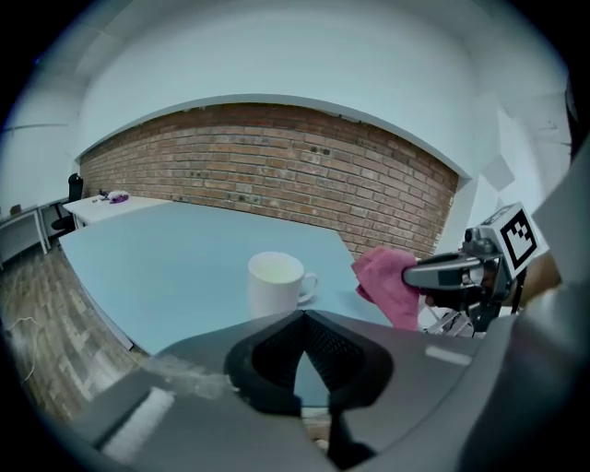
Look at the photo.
Distance from camera: which is greater, the point at (315, 336) or the point at (317, 146)? -> point at (317, 146)
So how far away from us is the point at (242, 124) in this picture in inches? -> 25.3
Give me the range from the camera to the point at (402, 265). Give it in inches. -> 6.7
